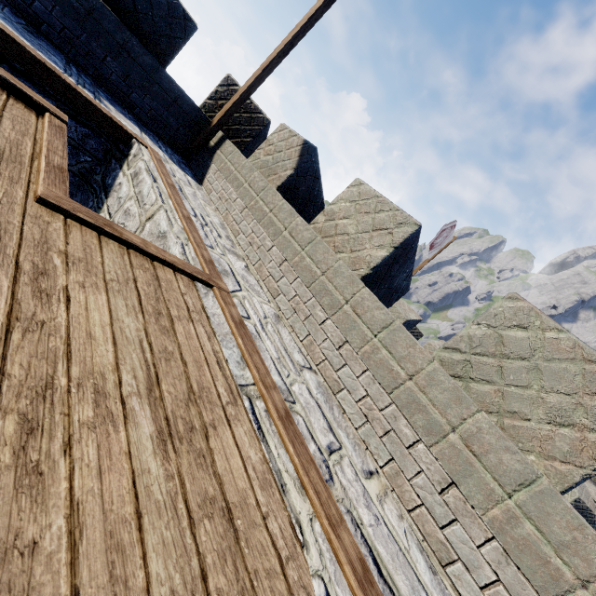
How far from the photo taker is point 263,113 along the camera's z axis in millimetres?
6676

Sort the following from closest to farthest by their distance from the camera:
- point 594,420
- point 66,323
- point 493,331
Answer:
point 66,323, point 594,420, point 493,331

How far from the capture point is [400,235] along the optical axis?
143 inches

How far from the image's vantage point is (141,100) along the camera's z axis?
560 centimetres

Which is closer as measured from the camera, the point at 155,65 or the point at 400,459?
the point at 400,459

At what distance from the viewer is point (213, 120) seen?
602 centimetres

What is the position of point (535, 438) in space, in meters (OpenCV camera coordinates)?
(1.91, 1.13, 2.40)

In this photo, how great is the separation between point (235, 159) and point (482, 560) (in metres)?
6.24

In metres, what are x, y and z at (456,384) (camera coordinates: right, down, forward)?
(1.37, 0.74, 2.57)

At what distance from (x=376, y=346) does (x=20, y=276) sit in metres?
2.72

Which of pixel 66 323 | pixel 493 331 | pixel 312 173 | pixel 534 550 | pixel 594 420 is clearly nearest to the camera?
pixel 66 323

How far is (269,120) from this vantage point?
22.0 ft

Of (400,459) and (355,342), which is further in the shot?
(355,342)

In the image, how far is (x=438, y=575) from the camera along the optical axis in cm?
213

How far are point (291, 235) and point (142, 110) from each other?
4252 mm

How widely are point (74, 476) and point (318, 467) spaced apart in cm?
144

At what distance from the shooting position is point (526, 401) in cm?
250

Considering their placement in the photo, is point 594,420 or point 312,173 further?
point 312,173

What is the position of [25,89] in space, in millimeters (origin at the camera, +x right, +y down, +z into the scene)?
(-2183, -1668, 2389)

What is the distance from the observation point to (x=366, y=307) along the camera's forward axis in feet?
10.6

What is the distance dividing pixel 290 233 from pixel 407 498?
10.8 feet

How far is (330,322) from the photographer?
3412 mm

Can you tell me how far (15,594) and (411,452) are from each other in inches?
102
